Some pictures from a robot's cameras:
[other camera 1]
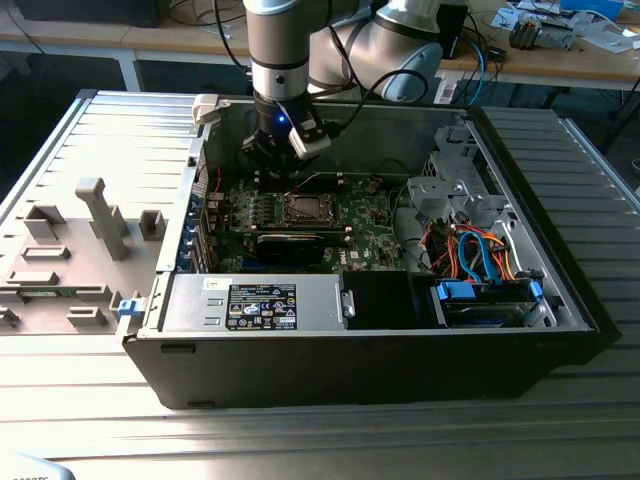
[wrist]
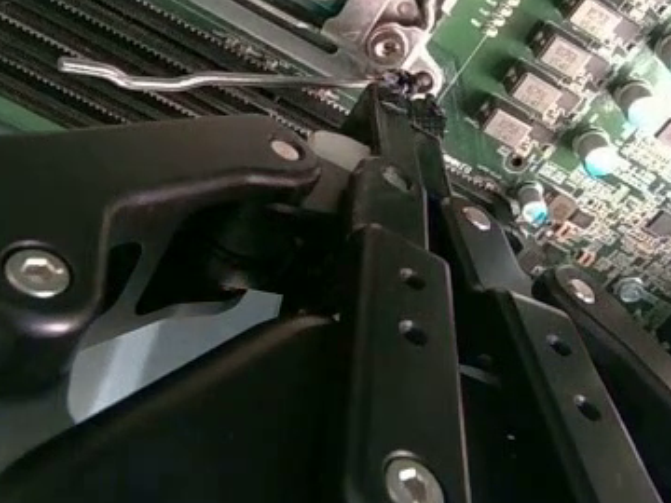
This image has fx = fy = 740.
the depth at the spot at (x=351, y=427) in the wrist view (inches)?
2.7 inches or so.
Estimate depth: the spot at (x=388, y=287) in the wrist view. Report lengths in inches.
It's about 3.5 inches away.
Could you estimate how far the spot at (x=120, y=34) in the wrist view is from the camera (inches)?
Roughly 6.4 inches.
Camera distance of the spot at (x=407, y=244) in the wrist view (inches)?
Looks like 4.0 inches.
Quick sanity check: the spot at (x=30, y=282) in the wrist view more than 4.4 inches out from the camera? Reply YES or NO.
NO
